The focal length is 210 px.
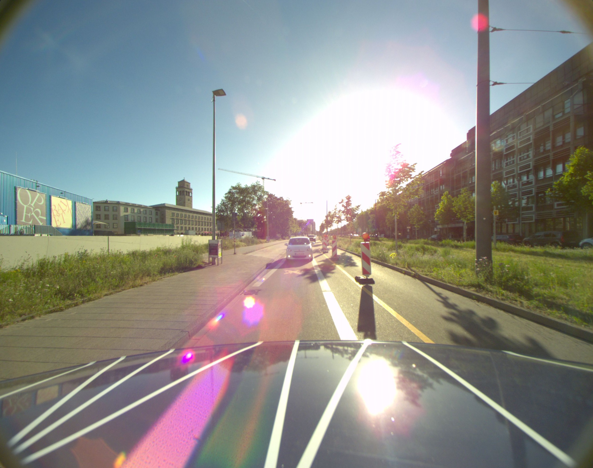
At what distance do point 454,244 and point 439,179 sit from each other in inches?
1812

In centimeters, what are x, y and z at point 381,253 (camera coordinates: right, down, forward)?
(455, 93, 1134)

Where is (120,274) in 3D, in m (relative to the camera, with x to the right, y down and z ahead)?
(-5.35, 1.14, 6.30)

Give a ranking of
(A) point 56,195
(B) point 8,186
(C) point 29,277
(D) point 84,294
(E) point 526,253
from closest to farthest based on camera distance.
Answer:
(D) point 84,294 < (C) point 29,277 < (E) point 526,253 < (B) point 8,186 < (A) point 56,195

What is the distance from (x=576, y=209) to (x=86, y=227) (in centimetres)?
6655

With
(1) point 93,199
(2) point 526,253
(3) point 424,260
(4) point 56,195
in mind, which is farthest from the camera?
(1) point 93,199

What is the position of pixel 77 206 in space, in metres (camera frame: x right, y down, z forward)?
(-35.23, -4.80, 33.40)

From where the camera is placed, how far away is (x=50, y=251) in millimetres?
7502

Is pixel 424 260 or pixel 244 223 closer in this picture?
pixel 424 260

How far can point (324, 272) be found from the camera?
9016 mm

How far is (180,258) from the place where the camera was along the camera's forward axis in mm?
10361

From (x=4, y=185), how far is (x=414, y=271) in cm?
3839

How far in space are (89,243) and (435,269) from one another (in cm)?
1444

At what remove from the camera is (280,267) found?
11.1m

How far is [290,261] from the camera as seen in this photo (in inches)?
484

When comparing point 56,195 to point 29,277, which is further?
point 56,195

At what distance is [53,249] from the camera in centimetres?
759

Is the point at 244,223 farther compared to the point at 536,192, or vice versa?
the point at 244,223

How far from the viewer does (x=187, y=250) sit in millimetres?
13644

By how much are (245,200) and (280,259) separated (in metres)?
65.3

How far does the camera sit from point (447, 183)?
55489 millimetres

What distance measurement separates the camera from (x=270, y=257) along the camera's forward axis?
52.6 feet

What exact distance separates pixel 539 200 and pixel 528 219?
725 cm
